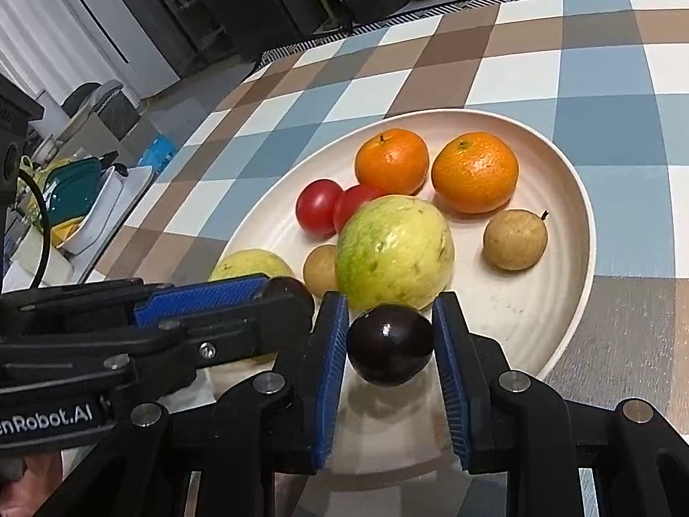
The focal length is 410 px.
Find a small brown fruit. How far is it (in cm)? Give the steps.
Position in the image: (516, 235)
Endpoints: (515, 209), (515, 270)
Size in pixels = 270 - 209 = 61 px
True size ≈ 2.5 cm
Depth = focal length × true size / size in pixels = 410 × 2.5 / 61 = 16.8 cm
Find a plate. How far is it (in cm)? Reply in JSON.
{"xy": [386, 428], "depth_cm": 14.5}
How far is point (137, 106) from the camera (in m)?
3.13
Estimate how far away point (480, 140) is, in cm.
18.9
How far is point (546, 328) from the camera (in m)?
0.14
